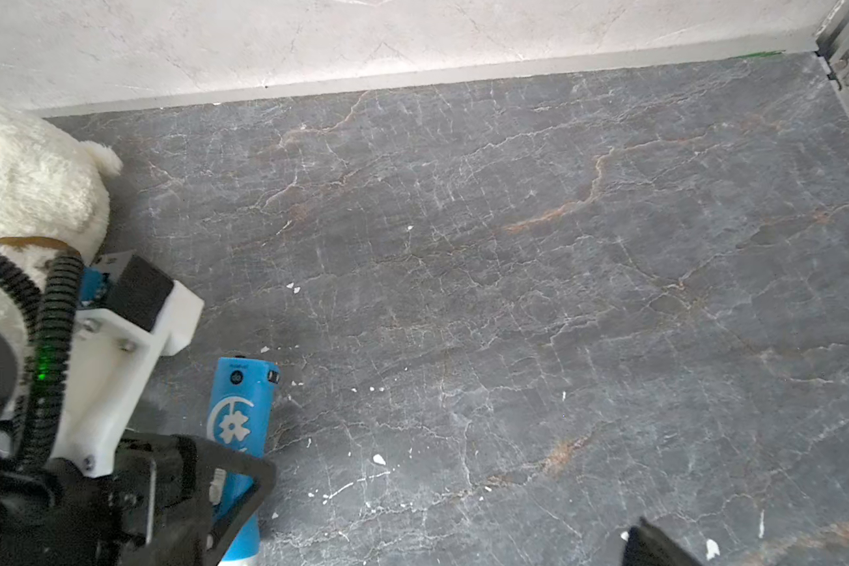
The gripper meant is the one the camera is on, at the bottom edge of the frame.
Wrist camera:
(1) How far do I need to slide sideways to line up with the white plush toy? Answer in a sentence.
Solution: Lining my fingers up with the white plush toy takes a sideways move of 12.0 in left.
(2) How far in the gripper's pointing direction does the white plush toy lie beyond the fingertips? Answer in a sentence.
Solution: Projected onto the approach axis, the distance from the fingertips to the white plush toy comes to 10.3 in.
